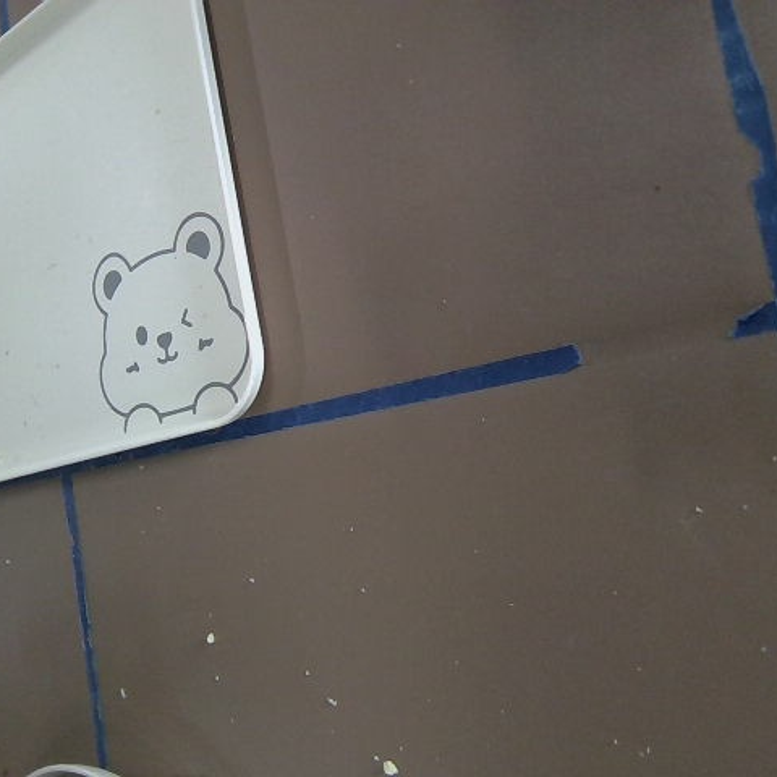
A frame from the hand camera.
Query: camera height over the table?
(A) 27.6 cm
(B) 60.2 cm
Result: (A)
